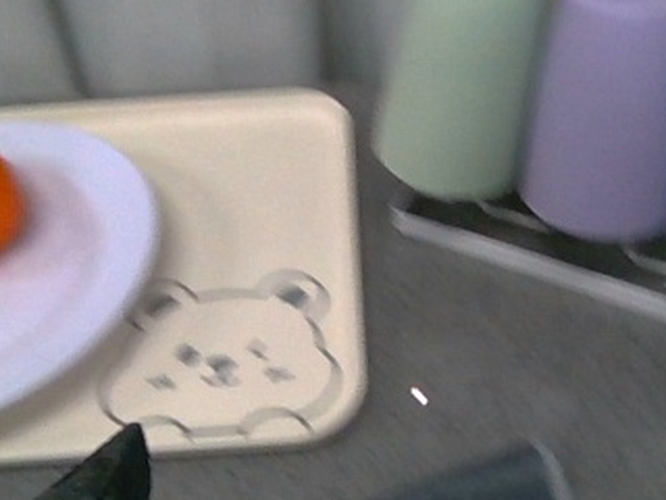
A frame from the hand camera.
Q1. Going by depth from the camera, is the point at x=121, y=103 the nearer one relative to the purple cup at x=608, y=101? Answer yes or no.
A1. No

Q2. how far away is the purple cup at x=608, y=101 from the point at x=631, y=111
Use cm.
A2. Around 1.1 centimetres

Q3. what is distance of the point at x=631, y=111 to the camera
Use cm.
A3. Around 34.6 centimetres

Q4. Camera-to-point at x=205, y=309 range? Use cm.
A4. Around 45.1 centimetres

